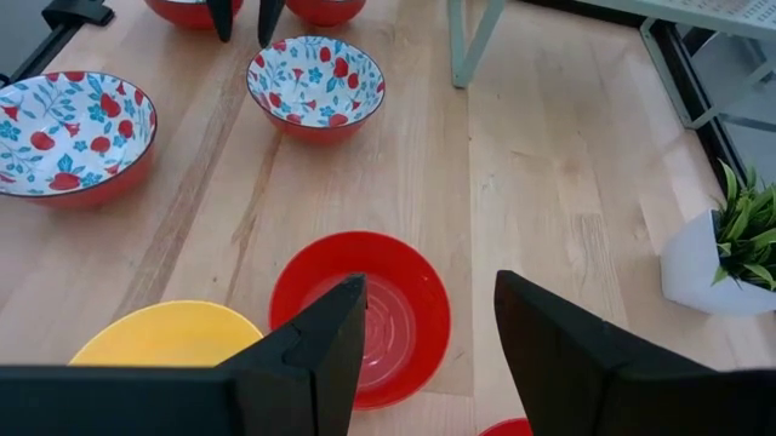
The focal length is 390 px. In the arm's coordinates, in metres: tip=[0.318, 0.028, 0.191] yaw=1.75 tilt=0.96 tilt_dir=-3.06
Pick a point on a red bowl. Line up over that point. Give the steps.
Red bowl: at (408, 310)
Where the gripper would land: (369, 394)
Gap right in the image ≈ 0.029 m
Gap up in the image ≈ 0.065 m
Image right, in the arm's axes = (cos(yaw), sin(yaw)) = (cos(1.75), sin(1.75)) = (-0.178, 0.984)
Image up, in the arm's axes = (-sin(yaw), cos(yaw)) = (-0.984, -0.178)
Move = gap right · image right + gap up · image up = 0.029 · (-0.178, 0.984) + 0.065 · (-0.984, -0.178) = (-0.069, 0.017) m
Goal = tip + move = (0.318, 0.028) + (-0.069, 0.017) = (0.249, 0.045) m
Length of the move = √((-0.069)² + 0.017²) = 0.071 m
Already lined up (within 0.02 m)? 0.071 ≥ 0.02, so no
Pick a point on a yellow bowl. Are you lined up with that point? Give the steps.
Yellow bowl: at (178, 333)
Where the gripper would land: (369, 394)
Gap right in the image ≈ -0.124 m
Gap up in the image ≈ 0.033 m
Image right, in the arm's axes = (cos(yaw), sin(yaw)) = (cos(1.75), sin(1.75)) = (-0.178, 0.984)
Image up, in the arm's axes = (-sin(yaw), cos(yaw)) = (-0.984, -0.178)
Move = gap right · image right + gap up · image up = -0.124 · (-0.178, 0.984) + 0.033 · (-0.984, -0.178) = (-0.010, -0.128) m
Goal = tip + move = (0.318, 0.028) + (-0.010, -0.128) = (0.308, -0.100) m
Length of the move = √((-0.010)² + (-0.128)²) = 0.128 m
Lined up (within 0.02 m)? 0.128 ≥ 0.02, so no
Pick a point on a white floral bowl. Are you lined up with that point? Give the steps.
White floral bowl: at (76, 114)
Where the gripper would land: (369, 394)
Gap right in the image ≈ -0.249 m
Gap up in the image ≈ 0.203 m
Image right, in the arm's axes = (cos(yaw), sin(yaw)) = (cos(1.75), sin(1.75)) = (-0.178, 0.984)
Image up, in the arm's axes = (-sin(yaw), cos(yaw)) = (-0.984, -0.178)
Move = gap right · image right + gap up · image up = -0.249 · (-0.178, 0.984) + 0.203 · (-0.984, -0.178) = (-0.155, -0.281) m
Goal = tip + move = (0.318, 0.028) + (-0.155, -0.281) = (0.163, -0.253) m
Length of the move = √((-0.155)² + (-0.281)²) = 0.321 m
Lined up (within 0.02 m)? 0.321 ≥ 0.02, so no
